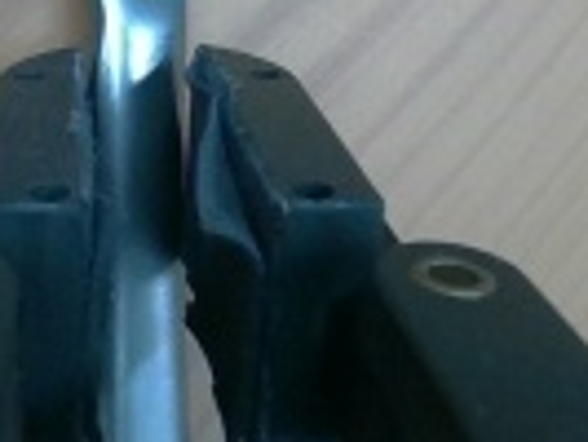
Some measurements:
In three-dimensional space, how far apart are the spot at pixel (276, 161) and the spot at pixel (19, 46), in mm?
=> Close to 39 mm.
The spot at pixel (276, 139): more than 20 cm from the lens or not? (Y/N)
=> N
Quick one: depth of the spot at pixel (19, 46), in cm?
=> 10.2 cm.
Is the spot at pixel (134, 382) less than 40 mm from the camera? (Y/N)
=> N
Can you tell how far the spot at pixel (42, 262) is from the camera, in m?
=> It's 0.072 m away.
